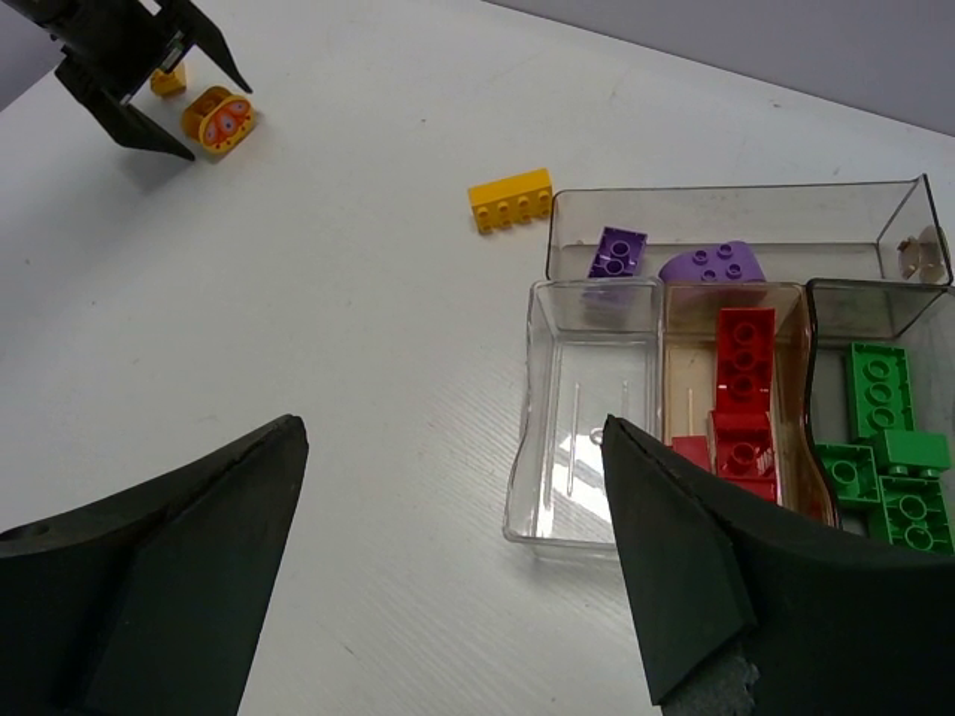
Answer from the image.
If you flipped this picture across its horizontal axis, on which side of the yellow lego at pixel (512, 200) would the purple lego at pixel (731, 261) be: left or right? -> right
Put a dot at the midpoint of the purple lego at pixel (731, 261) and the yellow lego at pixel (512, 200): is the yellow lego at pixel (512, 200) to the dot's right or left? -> left
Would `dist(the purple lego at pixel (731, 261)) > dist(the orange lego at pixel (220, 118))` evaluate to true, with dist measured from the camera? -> no
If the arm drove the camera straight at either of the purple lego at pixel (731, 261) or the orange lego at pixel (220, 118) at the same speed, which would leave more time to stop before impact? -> the orange lego
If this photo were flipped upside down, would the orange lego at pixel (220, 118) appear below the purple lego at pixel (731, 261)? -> yes
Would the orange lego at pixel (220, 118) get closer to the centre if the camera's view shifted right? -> no
